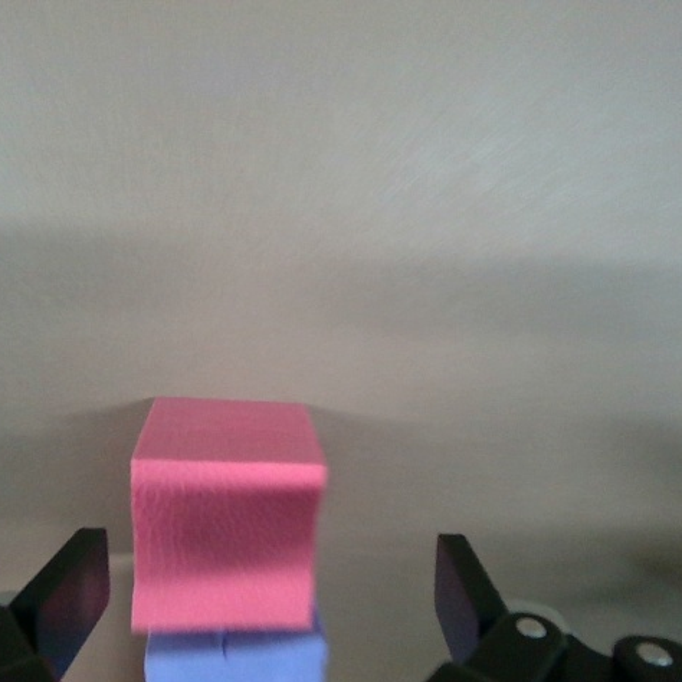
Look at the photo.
Question: what's the side-to-side gap from the fingers to the blue block near (225, 661)
I need it in cm. Count right as positive.
Answer: -1.7

Question: How far left/right must the TCP travel to sit in line with the pink block near (228, 474)? I need it in cm. Use signs: + is right.
Answer: -1.4

Question: To aim at the blue block near (225, 661), must I shift up or down in what my camera sees?
Answer: down

Question: Seen from my wrist camera, is the pink block near (228, 474) above or below my line, and how far? I need it in cm. Positive means down.
Answer: -2.5

Question: What is the remaining forward travel for the fingers to reach the blue block near (225, 661)? I need it in cm.
Answer: 1.8

